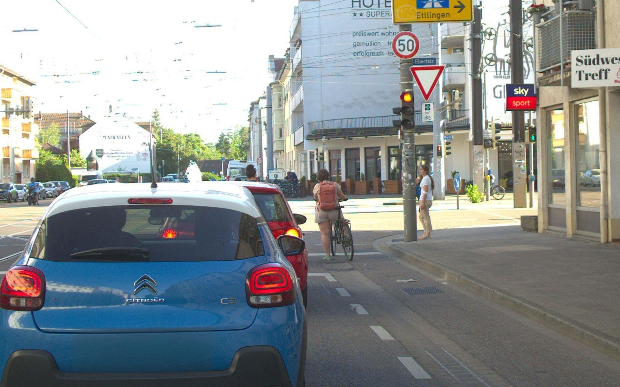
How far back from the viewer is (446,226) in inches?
1183

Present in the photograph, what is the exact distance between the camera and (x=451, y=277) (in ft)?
53.2

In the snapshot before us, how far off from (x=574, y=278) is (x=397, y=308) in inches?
100

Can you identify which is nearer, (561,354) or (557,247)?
(561,354)

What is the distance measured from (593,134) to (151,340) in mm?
16711

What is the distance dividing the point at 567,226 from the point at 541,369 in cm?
1428

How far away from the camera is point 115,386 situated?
5.54 m

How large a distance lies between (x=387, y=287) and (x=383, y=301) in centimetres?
179

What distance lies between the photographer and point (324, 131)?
7319 cm

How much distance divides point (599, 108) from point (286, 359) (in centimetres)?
1655

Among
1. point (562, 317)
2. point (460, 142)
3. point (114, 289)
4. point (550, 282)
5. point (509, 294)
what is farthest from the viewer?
point (460, 142)

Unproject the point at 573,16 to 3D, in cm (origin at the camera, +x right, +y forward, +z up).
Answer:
(458, 1912, 297)

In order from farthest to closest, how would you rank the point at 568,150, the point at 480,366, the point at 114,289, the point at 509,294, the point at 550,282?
1. the point at 568,150
2. the point at 550,282
3. the point at 509,294
4. the point at 480,366
5. the point at 114,289

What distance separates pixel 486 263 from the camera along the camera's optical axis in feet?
55.4

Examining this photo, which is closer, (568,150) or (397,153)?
(568,150)

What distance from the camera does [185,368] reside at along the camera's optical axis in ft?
18.1

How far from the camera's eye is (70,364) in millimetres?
5511

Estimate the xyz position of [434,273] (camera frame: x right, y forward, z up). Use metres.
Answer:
(1.97, 17.25, -1.31)

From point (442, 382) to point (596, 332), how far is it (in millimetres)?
2071

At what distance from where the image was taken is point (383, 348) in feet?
32.5

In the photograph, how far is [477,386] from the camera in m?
8.19

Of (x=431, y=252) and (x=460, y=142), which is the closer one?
(x=431, y=252)

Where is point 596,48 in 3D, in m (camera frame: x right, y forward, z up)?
(4.96, 19.03, 2.42)
